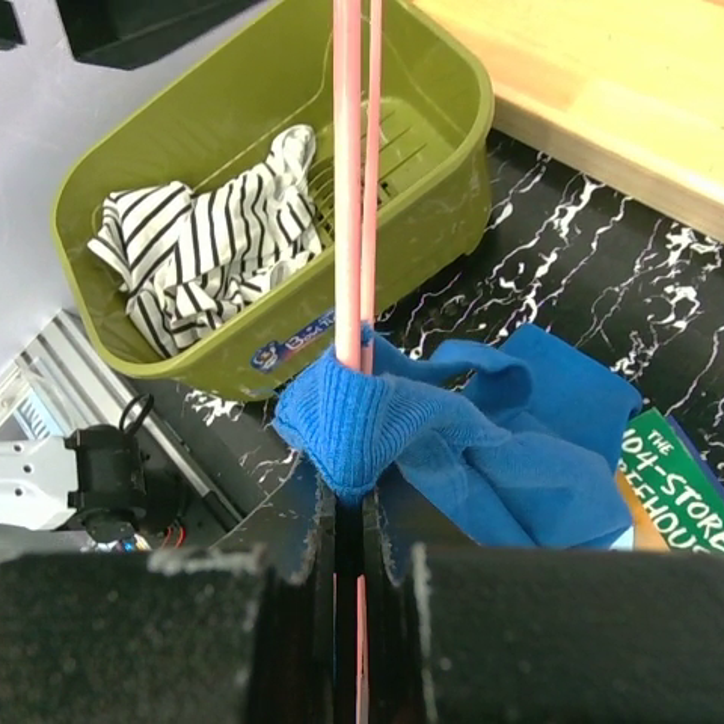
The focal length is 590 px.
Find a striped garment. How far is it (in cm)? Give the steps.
Location: (217, 243)
Edge pixels: (118, 289), (307, 179)
Apparent size = sqrt((307 - 118)^2 + (289 - 179)^2) = 219 px
True size: about 22.8 cm
Depth = focal length * true size / apparent size = 590 * 22.8 / 219 = 61.4 cm
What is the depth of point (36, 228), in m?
0.664
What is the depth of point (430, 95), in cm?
57.7
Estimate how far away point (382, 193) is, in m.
0.618
